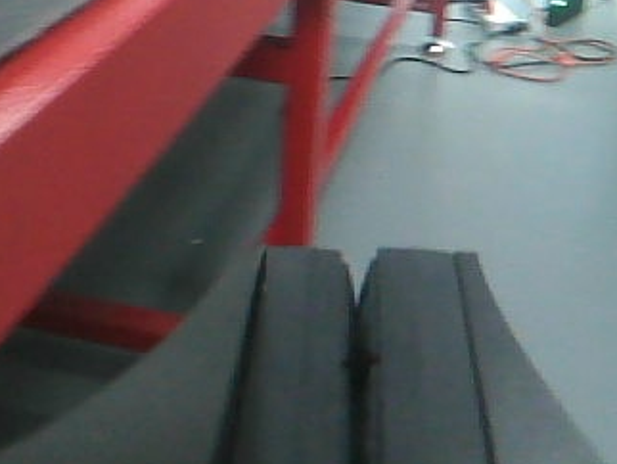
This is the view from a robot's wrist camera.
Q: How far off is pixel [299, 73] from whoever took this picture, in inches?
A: 38.9 in.
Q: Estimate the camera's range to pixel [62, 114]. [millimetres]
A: 436 mm.
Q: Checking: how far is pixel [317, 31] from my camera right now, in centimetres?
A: 95.5 cm.
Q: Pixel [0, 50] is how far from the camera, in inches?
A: 17.7 in.
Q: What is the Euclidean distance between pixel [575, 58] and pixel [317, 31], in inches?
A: 61.6 in.
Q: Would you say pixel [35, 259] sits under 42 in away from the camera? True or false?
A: True.
